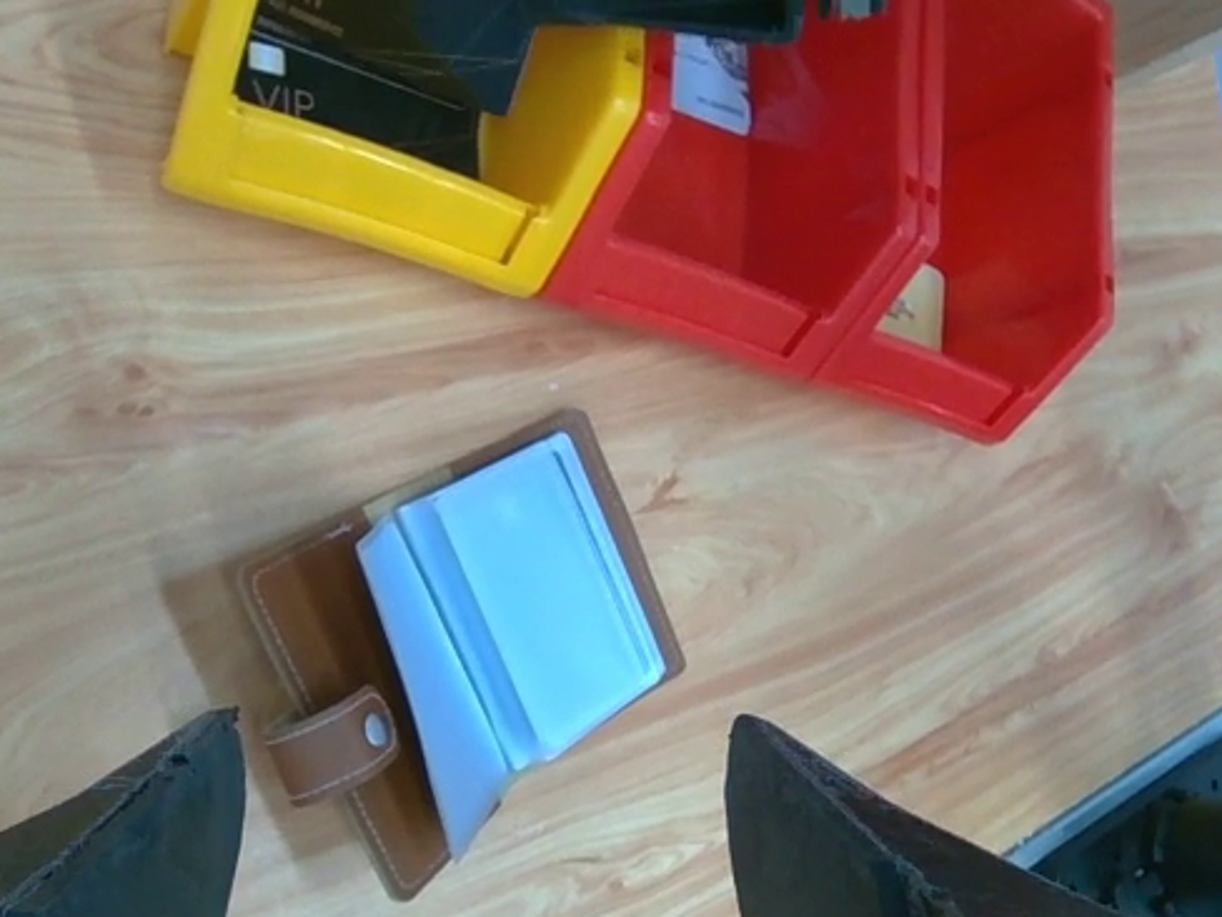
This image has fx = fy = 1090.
Is the black card near (x=346, y=88) closer to the image's left edge than to its right edge?
yes
Which side of the black card near (x=346, y=88) would you tap to send it toward the middle of the picture, left or right?
left
